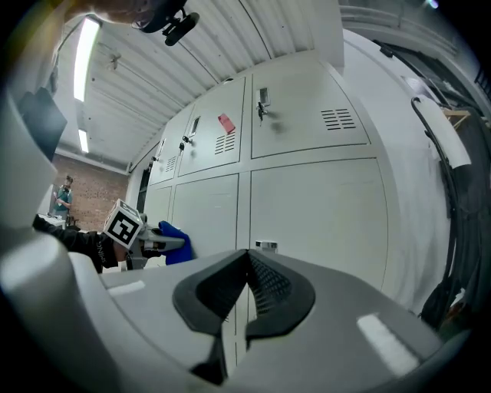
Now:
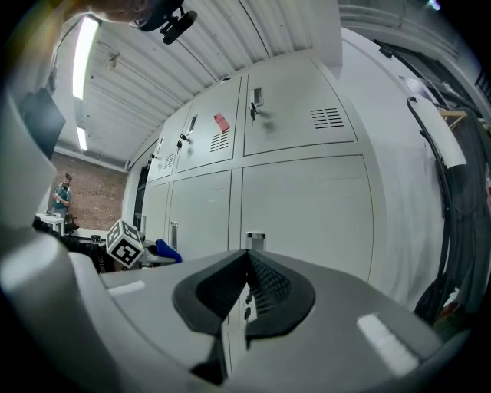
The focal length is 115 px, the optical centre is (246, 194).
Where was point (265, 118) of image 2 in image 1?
[273, 119]
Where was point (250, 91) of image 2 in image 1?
[256, 91]
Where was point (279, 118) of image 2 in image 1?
[288, 119]
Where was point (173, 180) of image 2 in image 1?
[175, 184]
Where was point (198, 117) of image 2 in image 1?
[201, 119]
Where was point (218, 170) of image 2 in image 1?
[224, 173]
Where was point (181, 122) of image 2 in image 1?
[183, 124]
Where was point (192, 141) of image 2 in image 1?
[195, 143]
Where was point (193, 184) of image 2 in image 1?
[197, 188]
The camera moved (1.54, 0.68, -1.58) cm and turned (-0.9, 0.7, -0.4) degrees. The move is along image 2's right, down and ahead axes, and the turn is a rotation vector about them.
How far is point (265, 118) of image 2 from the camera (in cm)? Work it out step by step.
In image 1: (273, 119)
Lens distortion: too large to triangulate
Depth by eye ~ 27.4 cm
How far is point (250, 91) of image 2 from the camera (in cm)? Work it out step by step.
In image 1: (256, 91)
Lens distortion: too large to triangulate
Depth by eye ~ 32.1 cm
